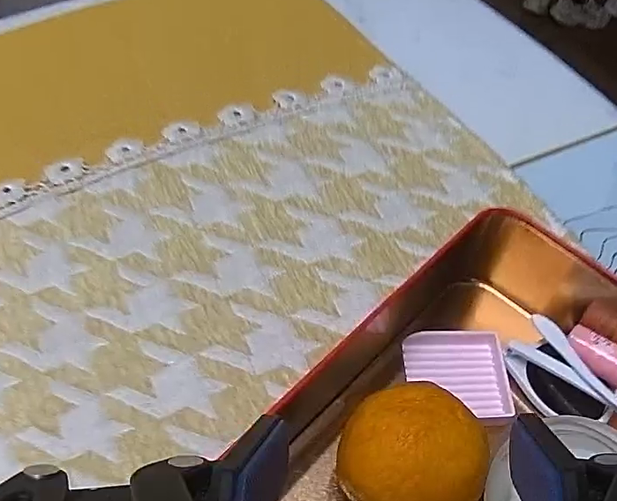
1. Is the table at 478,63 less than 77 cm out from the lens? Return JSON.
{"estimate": true}
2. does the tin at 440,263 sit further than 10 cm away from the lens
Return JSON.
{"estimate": true}
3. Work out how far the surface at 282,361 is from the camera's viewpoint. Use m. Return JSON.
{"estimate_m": 0.287}
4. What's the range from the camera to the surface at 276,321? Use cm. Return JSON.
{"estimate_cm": 30.0}
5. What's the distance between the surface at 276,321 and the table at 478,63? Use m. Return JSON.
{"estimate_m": 0.259}
